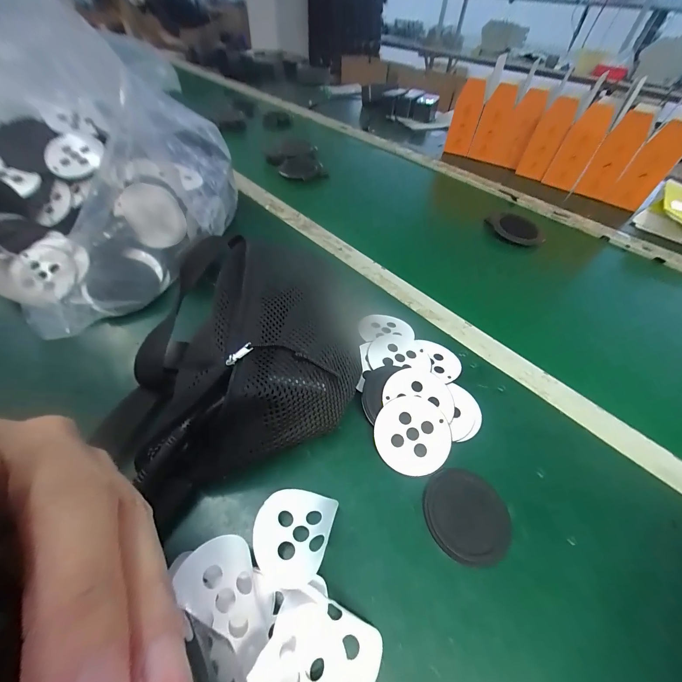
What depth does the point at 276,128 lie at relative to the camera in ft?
2.69

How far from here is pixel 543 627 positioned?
180mm

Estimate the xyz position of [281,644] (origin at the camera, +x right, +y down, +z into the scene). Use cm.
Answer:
(-3.3, 16.8, 16.2)

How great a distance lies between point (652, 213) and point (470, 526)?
0.70 metres

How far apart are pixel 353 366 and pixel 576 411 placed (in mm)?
219

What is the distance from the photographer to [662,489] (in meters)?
0.24

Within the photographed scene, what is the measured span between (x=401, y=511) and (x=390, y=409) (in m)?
0.08

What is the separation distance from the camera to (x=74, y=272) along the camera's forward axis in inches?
11.80

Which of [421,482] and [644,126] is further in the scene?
[644,126]

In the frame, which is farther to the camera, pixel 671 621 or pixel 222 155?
pixel 222 155

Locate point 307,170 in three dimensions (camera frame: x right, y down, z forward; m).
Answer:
(-0.067, -0.344, 0.590)

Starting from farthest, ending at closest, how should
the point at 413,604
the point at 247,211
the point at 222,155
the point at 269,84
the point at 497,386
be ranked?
the point at 269,84, the point at 247,211, the point at 222,155, the point at 497,386, the point at 413,604

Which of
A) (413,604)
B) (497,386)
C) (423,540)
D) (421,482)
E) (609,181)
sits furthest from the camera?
(609,181)

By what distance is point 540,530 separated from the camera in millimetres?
214

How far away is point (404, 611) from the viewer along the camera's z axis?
7.13 inches

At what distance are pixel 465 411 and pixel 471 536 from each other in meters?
0.10

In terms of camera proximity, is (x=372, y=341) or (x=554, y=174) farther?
(x=554, y=174)

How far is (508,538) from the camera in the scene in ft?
0.68

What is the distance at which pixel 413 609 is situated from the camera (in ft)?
0.60

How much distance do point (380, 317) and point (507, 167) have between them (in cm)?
60.1

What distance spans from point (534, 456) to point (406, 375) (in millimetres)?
128

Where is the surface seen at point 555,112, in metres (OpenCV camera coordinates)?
(0.420, -0.448, 0.574)

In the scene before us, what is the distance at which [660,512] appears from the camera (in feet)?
0.75
